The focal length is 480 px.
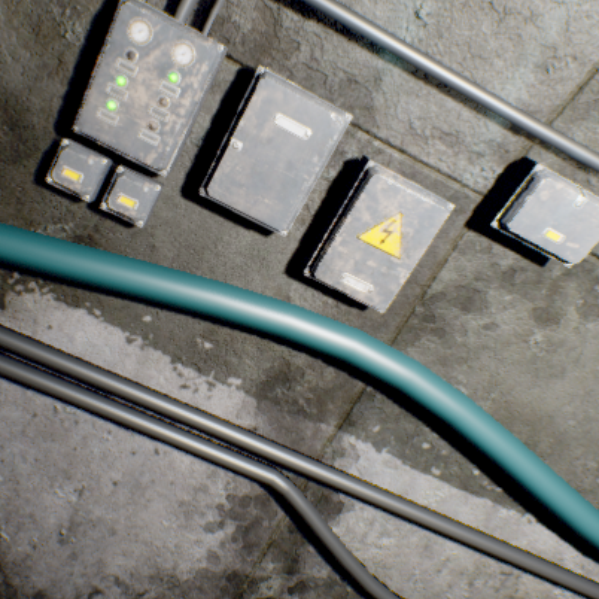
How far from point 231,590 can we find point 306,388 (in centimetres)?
90

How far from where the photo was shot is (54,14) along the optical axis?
1216 millimetres

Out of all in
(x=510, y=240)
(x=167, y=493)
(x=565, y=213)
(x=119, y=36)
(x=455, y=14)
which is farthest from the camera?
(x=167, y=493)

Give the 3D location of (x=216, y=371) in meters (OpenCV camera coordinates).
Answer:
(-0.30, 0.25, 1.70)

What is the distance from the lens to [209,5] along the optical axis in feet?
3.88

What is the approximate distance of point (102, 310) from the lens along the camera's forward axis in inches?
62.3

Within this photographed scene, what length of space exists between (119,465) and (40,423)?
0.32 metres

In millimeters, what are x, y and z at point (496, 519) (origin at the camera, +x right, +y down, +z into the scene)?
(753, 834, 2043)

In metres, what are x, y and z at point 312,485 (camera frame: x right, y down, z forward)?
(0.04, 0.68, 1.90)

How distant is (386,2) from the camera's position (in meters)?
1.22

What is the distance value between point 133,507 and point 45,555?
1.28ft

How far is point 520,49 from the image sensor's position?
1285mm

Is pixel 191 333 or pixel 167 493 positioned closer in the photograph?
pixel 191 333

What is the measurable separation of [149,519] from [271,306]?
999mm

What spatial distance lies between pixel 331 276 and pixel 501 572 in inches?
59.0

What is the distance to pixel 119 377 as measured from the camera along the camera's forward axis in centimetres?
158

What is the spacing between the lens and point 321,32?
1269 millimetres

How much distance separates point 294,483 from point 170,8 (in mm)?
1628

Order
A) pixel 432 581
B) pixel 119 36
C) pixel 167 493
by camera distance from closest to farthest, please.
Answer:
pixel 119 36 < pixel 167 493 < pixel 432 581

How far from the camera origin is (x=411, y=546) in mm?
2039

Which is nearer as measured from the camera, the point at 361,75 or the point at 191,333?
the point at 361,75

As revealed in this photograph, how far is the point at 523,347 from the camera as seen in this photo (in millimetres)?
1785

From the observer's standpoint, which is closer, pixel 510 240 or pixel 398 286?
pixel 398 286
